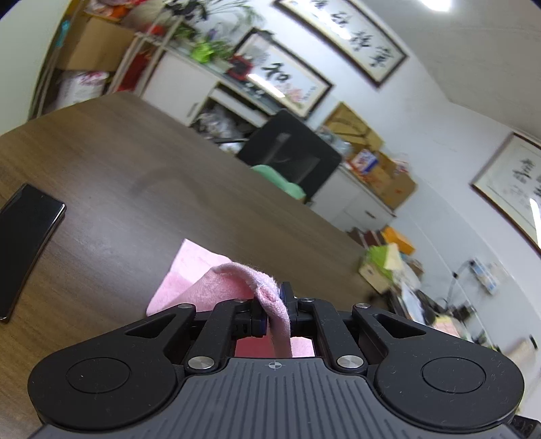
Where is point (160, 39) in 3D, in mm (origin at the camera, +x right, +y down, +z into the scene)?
(-747, -1218, 1140)

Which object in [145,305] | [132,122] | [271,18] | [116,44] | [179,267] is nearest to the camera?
[145,305]

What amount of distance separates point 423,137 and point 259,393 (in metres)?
2.592

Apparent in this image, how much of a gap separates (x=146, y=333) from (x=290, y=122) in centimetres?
125.7

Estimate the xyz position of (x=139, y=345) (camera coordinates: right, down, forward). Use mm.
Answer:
(-41, 35, 61)

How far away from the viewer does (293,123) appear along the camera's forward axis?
1.186m

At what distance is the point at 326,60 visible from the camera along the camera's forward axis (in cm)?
172.5

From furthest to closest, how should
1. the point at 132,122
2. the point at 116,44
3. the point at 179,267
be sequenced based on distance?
the point at 116,44
the point at 132,122
the point at 179,267

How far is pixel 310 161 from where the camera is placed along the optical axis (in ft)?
3.959

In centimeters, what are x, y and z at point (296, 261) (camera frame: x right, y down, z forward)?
(3.9, 6.3, 47.7)

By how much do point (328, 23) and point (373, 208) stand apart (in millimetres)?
1600

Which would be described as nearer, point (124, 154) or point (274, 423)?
point (274, 423)

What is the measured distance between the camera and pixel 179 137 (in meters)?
0.519

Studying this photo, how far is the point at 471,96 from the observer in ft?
4.589

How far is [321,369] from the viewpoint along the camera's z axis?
59mm

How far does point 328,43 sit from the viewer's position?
1626 millimetres

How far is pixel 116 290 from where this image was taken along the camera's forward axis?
0.671 feet

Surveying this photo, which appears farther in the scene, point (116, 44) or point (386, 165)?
point (386, 165)

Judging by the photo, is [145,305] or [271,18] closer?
[145,305]

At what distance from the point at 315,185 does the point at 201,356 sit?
1195 millimetres

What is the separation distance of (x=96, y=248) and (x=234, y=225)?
0.243 m

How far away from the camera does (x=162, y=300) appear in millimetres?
235

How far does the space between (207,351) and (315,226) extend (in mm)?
631
